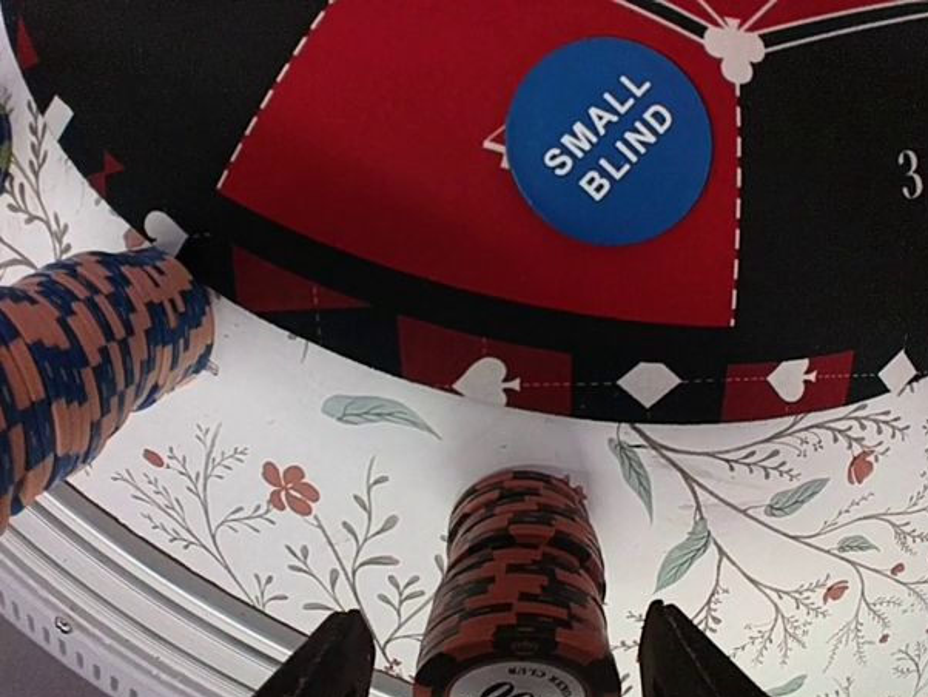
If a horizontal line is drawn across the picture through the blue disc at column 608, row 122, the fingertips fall below it.
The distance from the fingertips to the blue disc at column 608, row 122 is 11 cm.
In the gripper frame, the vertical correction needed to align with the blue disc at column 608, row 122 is 9 cm up.
